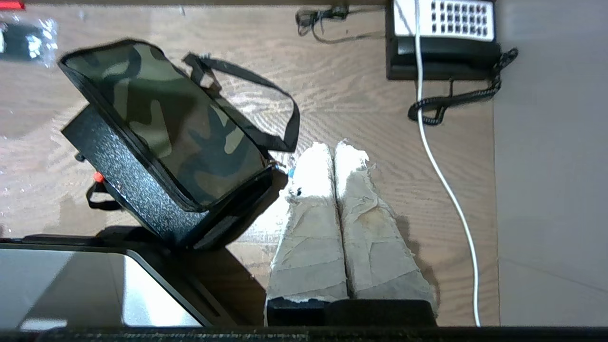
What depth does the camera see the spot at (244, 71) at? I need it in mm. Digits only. 638
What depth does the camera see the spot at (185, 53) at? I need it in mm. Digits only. 648
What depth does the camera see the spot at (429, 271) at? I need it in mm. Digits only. 600
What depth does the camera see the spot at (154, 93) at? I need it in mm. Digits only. 472
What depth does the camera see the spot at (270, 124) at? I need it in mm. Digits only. 632
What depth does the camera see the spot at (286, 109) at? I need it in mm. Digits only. 633
